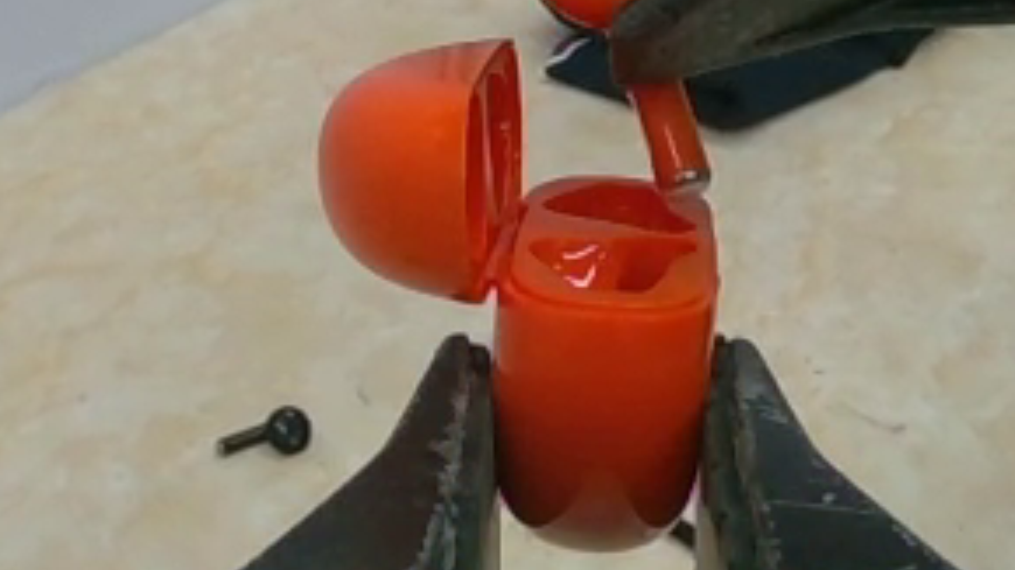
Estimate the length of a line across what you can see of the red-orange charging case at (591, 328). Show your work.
Real size ≈ 4.7 cm
Edge pixels: (417, 52), (691, 487)
Size in the image = √((691 − 417)² + (487 − 52)²) = 514 px
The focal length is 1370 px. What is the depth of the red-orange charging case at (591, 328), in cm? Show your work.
Depth = focal length × real size ÷ size in the image = 1370 × 4.7 ÷ 514 = 12.5 cm
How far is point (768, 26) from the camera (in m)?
0.137
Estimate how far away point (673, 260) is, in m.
0.127
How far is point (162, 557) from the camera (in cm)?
43.5
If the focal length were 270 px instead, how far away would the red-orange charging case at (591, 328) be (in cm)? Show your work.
Depth = focal length × real size ÷ size in the image = 270 × 4.7 ÷ 514 = 2.5 cm
